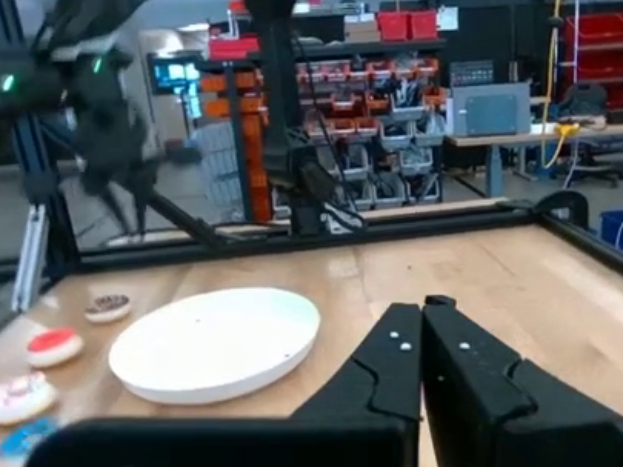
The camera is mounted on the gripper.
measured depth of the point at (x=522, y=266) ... 0.60 m
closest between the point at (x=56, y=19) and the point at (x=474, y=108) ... the point at (x=56, y=19)
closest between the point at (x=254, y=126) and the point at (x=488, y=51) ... the point at (x=254, y=126)
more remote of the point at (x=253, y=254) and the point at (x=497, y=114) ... the point at (x=497, y=114)
